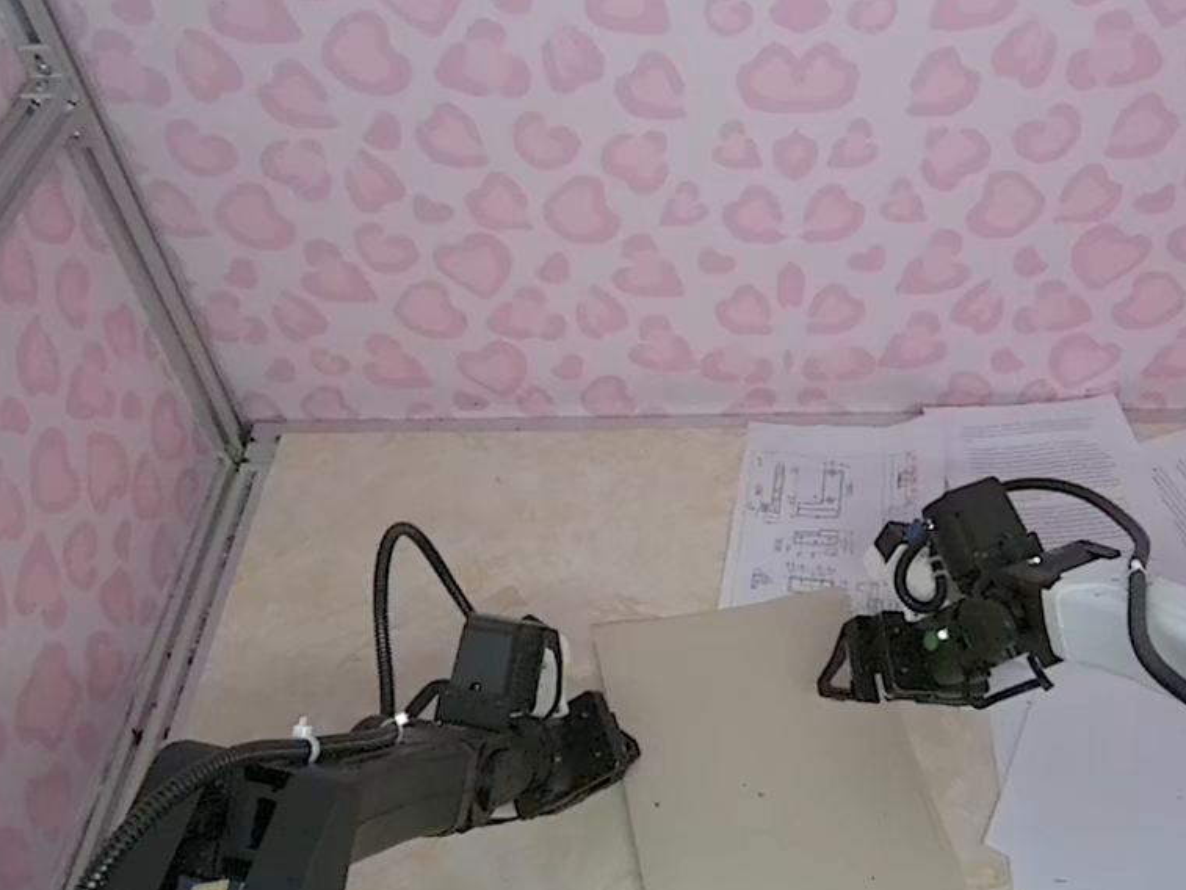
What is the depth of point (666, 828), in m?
0.939
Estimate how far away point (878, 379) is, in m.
1.233
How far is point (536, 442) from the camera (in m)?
1.229
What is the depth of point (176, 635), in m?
1.117
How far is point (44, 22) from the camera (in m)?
0.906
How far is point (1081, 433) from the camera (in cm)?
122.0
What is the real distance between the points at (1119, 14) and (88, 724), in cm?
105.8
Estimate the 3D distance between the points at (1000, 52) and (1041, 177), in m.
0.130
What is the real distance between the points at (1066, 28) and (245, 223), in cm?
74.3
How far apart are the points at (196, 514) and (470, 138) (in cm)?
50.6
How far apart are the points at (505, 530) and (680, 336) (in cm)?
26.4
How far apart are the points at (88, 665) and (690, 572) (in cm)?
53.7
